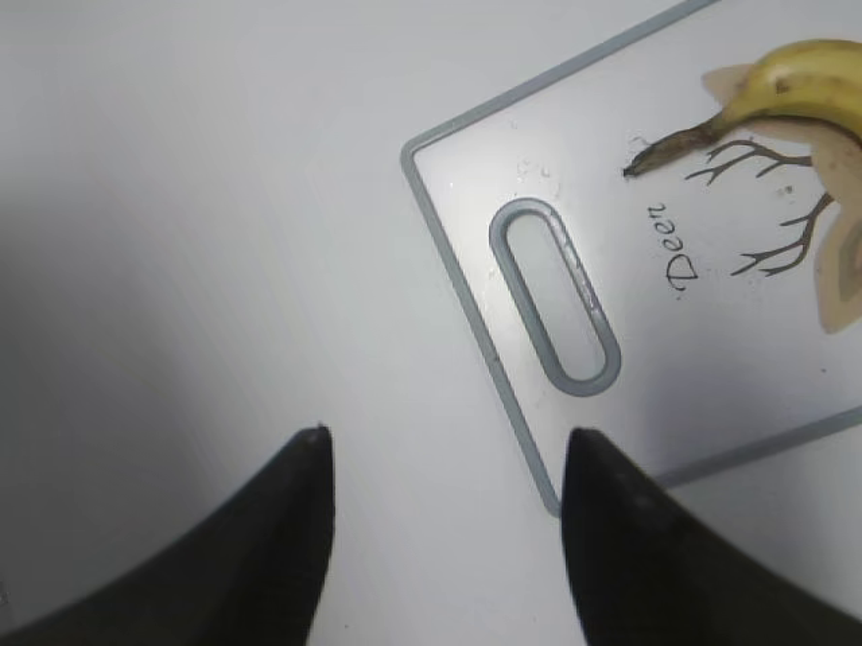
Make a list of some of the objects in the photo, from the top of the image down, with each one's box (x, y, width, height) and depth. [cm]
1. white cutting board: [404, 0, 458, 491]; 33.2 cm
2. yellow banana: [624, 40, 238, 136]; 29.6 cm

